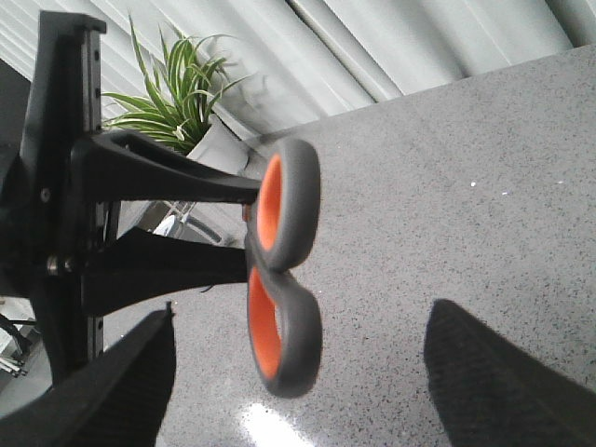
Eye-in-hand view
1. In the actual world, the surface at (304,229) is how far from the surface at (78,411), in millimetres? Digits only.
70
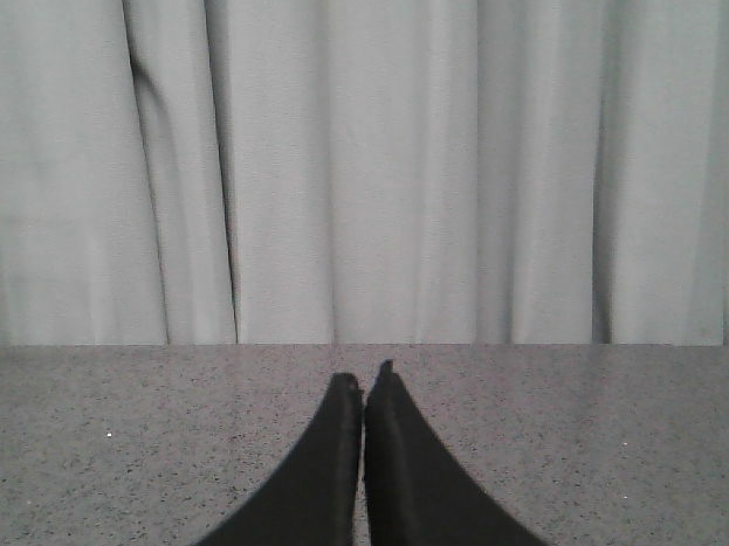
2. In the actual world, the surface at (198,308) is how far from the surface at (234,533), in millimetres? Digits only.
577
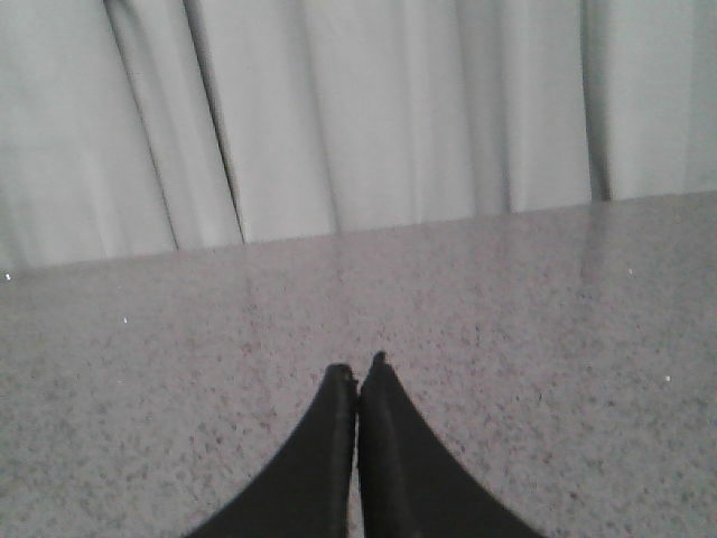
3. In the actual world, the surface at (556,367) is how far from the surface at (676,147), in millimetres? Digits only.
411
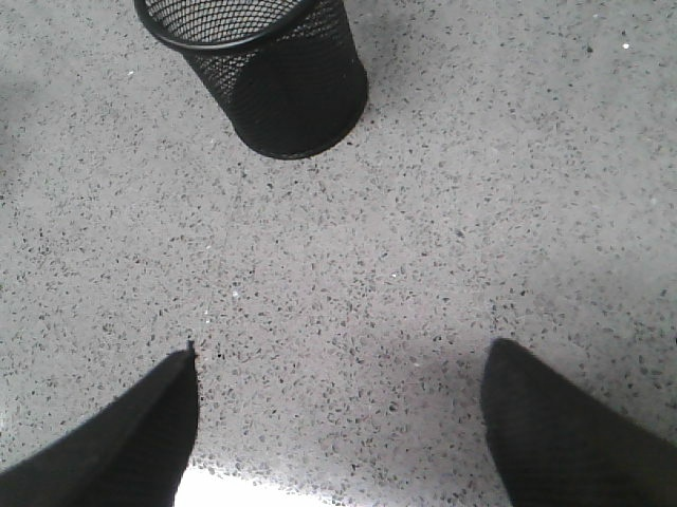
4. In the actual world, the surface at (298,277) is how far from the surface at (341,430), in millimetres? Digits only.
76
